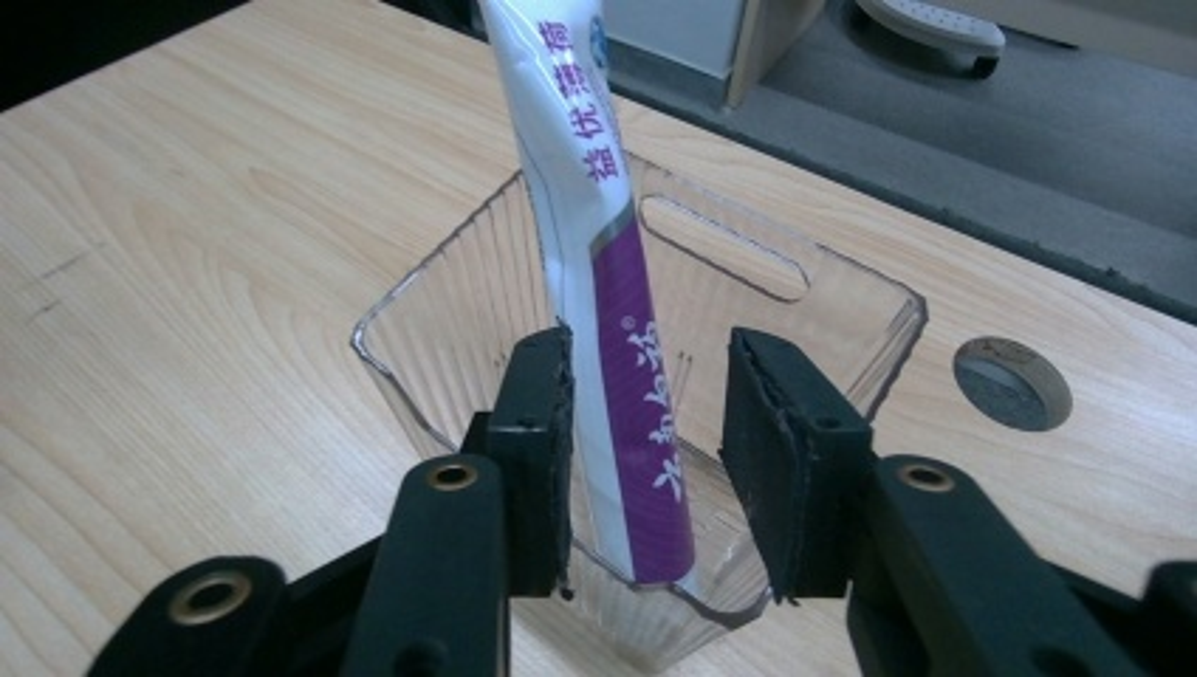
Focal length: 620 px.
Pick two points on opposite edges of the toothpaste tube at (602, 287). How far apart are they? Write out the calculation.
Real size: about 2.6 cm
Endpoints: (552, 298), (648, 278)
Apparent size = sqrt((648 - 552)^2 + (298 - 278)^2) = 98 px
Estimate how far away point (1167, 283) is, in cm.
116.6
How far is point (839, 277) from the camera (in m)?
0.154
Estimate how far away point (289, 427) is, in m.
0.249
